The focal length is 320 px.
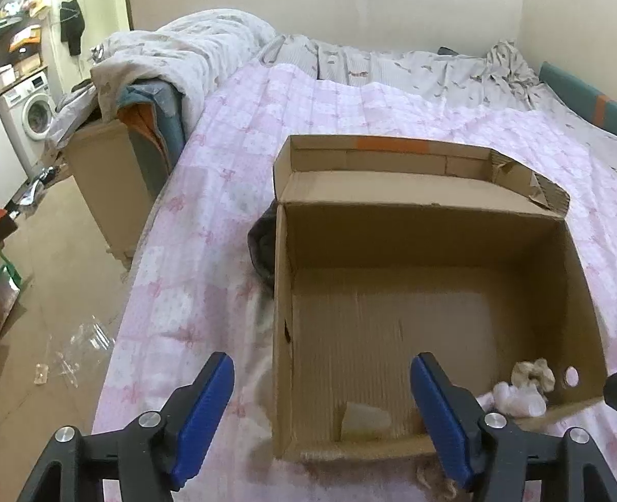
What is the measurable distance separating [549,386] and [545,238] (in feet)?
0.507

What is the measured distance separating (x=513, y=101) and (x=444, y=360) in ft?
4.005

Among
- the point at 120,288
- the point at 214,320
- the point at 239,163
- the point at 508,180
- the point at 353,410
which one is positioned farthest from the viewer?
the point at 120,288

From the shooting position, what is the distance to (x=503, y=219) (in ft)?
0.823

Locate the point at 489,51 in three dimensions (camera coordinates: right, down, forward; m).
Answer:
(0.972, -1.129, 1.281)

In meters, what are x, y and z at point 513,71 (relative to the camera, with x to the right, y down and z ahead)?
(0.997, -0.921, 1.138)

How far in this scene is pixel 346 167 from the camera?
406 millimetres

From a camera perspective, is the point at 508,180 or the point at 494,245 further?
the point at 508,180

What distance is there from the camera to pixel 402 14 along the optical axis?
4.077 ft

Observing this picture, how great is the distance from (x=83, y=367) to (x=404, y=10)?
81.20 inches

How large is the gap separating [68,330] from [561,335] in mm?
1310

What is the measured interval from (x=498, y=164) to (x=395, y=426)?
0.366 metres

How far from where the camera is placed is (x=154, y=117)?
1.346 feet

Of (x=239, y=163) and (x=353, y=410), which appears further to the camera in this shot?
(x=239, y=163)

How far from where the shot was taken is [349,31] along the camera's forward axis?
1333mm

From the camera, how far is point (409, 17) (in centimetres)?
125.0

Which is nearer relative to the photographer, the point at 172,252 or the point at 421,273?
the point at 421,273

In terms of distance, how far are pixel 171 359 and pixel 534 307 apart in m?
0.401

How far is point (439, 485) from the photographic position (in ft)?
0.626

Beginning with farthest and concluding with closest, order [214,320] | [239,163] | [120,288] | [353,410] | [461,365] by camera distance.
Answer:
1. [120,288]
2. [239,163]
3. [214,320]
4. [461,365]
5. [353,410]

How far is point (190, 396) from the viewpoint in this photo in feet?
0.274

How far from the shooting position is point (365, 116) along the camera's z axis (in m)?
0.693

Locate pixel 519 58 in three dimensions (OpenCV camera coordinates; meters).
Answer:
(1.051, -1.012, 1.123)
